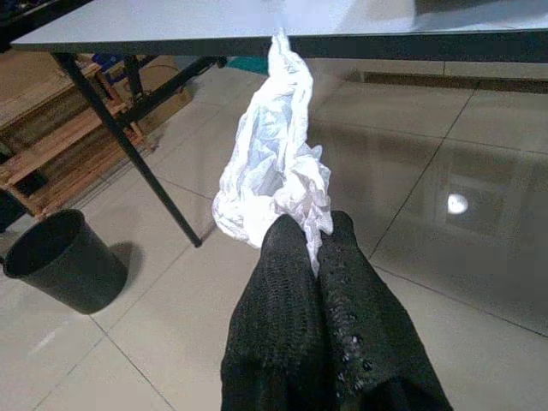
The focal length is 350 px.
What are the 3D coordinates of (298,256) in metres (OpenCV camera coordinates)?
(0.004, 0.010, 0.070)

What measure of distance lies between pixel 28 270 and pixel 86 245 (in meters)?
0.21

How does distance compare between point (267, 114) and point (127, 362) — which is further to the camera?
point (127, 362)

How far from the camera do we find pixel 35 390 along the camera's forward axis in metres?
0.92

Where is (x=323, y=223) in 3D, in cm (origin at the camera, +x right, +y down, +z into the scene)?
(1.1, 0.4, 7.9)

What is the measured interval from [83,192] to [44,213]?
203 millimetres

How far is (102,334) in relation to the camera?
98.3cm

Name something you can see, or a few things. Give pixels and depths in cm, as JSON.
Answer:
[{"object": "rubbish bin", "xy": [63, 260], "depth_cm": 88.6}, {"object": "crumpled white tissue", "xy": [275, 162], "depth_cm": 11.7}, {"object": "black desk leg", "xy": [128, 146], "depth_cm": 85.1}]

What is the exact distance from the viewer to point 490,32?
175 millimetres

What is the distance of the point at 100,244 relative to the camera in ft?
3.36

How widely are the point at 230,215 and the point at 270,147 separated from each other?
0.03 metres

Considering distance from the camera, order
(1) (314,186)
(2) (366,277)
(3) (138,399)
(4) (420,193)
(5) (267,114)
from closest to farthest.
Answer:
(2) (366,277) < (1) (314,186) < (5) (267,114) < (3) (138,399) < (4) (420,193)

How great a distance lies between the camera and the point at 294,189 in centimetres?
9.3

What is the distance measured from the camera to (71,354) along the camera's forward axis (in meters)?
0.96

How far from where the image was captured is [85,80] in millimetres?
751

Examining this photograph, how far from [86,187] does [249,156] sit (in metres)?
1.68

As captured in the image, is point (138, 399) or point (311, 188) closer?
point (311, 188)

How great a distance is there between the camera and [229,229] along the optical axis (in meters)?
0.12
